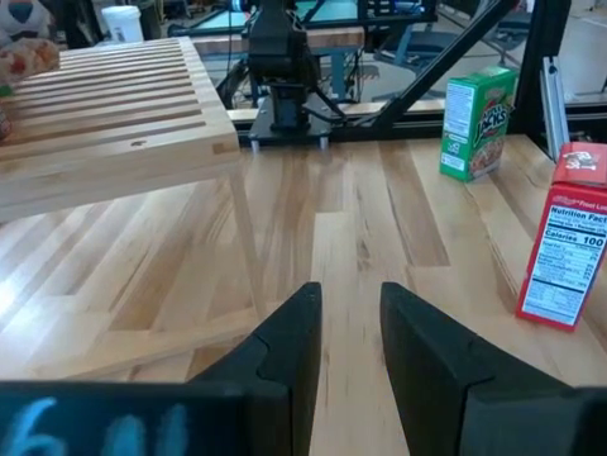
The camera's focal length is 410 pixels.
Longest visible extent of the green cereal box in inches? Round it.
5 inches.
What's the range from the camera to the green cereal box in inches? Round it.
18 inches.
